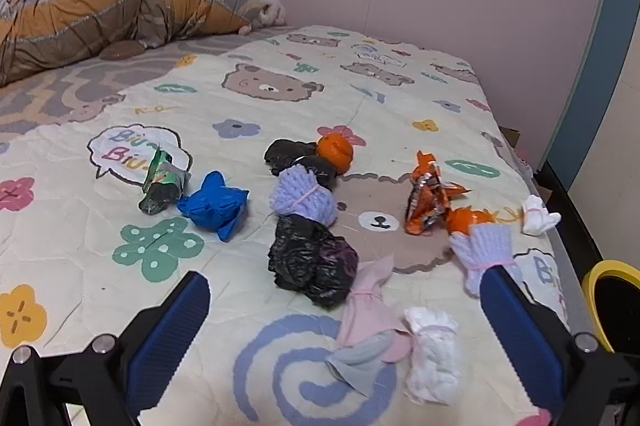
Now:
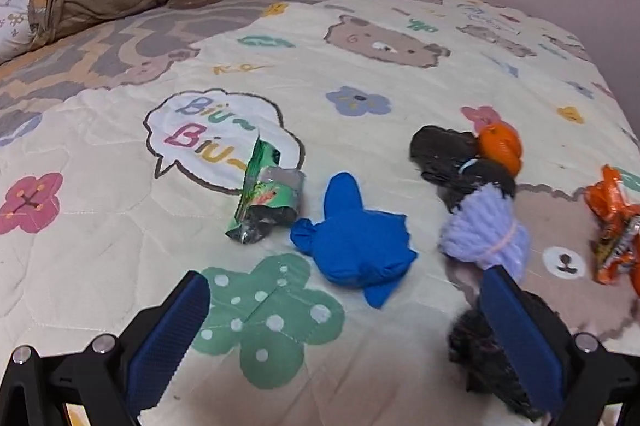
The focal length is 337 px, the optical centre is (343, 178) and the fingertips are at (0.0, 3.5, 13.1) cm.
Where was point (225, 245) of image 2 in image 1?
[139, 215]
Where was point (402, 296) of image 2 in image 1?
[243, 237]
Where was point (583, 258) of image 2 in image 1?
[398, 219]
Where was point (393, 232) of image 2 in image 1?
[233, 195]
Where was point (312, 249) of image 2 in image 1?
[186, 209]
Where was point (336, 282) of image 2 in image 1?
[200, 227]
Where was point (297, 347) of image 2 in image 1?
[174, 259]
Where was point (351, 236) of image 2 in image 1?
[206, 197]
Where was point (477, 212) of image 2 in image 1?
[287, 181]
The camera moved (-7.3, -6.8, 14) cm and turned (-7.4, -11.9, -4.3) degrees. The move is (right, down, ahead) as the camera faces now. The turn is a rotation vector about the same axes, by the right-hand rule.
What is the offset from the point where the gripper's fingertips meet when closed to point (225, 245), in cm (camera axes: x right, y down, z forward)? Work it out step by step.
Match in image 1: (139, 215)
Lens distortion: large, but it mostly cancels out here
Without the rotation = (139, 215) rotated by (7.4, 11.9, 4.3) degrees = (225, 158)
Disparity in y = 158 - 245 = -87 px
Pixels from centre = 158 - 178 = -20 px
Depth = (focal length · move down - pixels from centre · move ahead) / disparity = (337 · (-6.8) - (-20) · 14) / (-87) = (-2291.6 - (-280)) / (-87) = -2011.6 / (-87) = 23.1 cm
Right of the camera ≈ -8.6 cm
Down from the camera ≈ 4.9 cm
From the fingertips = (right, down, depth) - fingertips = (-8.6, 4.9, 23.1) - (0.0, 3.5, 13.1) = (-8.6, 1.4, 10.0) cm
Between the fingers? no
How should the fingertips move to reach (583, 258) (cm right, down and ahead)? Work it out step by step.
Match in image 1: (398, 219)
Lens distortion: too large to triangulate
Estimated depth ≈ 24.5 cm
Right of the camera ≈ 22.1 cm
Down from the camera ≈ 7.3 cm
From the fingertips = (right, down, depth) - fingertips = (22.1, 7.3, 24.5) - (0.0, 3.5, 13.1) = (22.1, 3.8, 11.4) cm
Between the fingers? no
